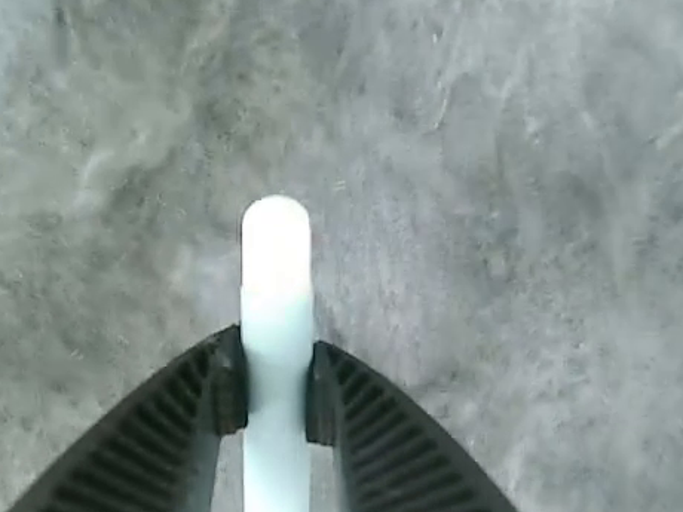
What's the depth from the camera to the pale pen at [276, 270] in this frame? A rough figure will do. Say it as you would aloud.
Twelve centimetres

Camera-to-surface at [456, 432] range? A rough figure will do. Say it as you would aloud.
Twenty-two centimetres

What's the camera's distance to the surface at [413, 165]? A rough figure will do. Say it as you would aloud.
Twenty centimetres

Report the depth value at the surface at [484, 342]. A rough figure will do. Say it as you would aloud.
Twenty-two centimetres

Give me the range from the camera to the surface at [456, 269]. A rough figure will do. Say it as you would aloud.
Twenty-one centimetres

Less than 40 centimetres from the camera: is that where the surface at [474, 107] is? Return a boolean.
True

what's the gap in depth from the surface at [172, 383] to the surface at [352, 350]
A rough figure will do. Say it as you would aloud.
Ten centimetres

